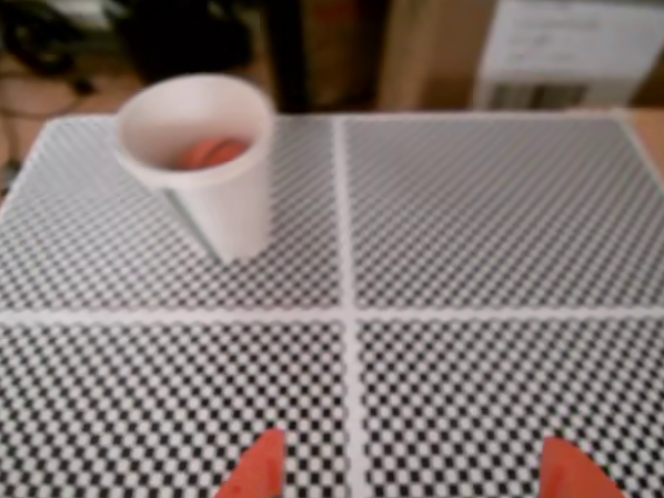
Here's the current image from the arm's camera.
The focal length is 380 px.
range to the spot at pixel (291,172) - 29.5 cm
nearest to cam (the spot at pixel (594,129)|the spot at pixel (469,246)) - the spot at pixel (469,246)
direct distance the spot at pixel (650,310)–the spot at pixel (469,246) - 12.2 cm
